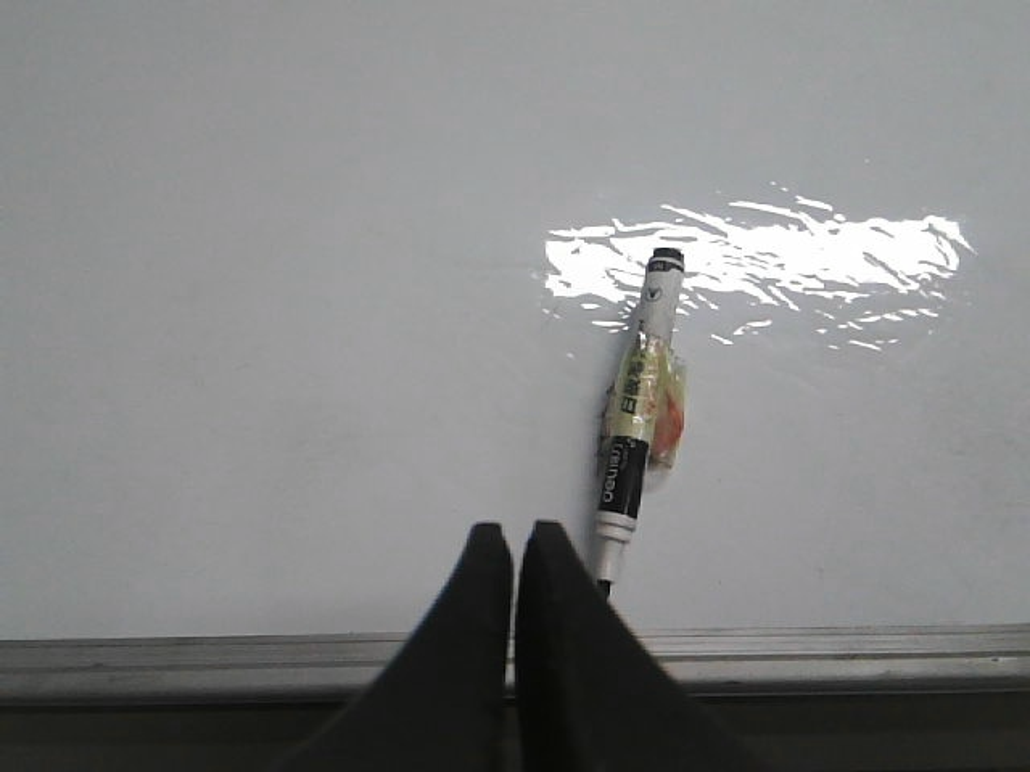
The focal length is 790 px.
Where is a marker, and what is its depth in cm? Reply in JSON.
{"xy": [638, 398], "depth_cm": 29.2}
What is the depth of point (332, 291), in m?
0.331
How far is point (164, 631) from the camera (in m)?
0.281
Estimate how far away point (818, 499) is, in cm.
30.5
